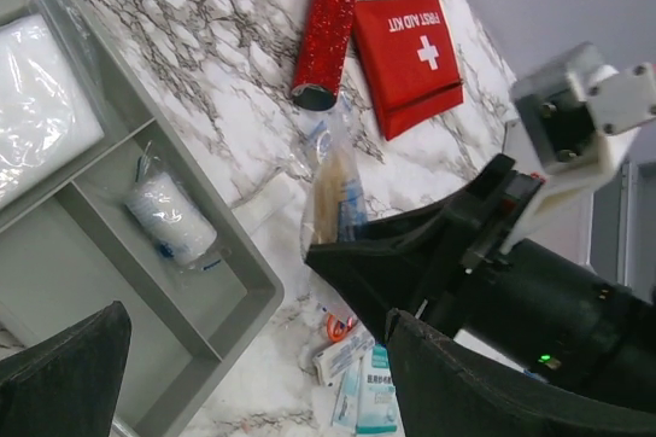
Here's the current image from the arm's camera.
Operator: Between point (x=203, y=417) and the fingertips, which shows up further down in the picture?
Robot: Point (x=203, y=417).
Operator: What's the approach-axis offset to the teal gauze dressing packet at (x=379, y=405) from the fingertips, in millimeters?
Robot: 100 millimeters.
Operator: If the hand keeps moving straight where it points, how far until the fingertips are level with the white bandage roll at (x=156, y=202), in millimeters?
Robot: 126 millimeters.
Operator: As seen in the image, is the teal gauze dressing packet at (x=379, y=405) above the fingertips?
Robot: No.
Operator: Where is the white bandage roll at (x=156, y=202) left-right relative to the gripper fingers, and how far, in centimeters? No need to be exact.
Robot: Left: 6 centimeters.
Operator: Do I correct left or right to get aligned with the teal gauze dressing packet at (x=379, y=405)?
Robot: Right.
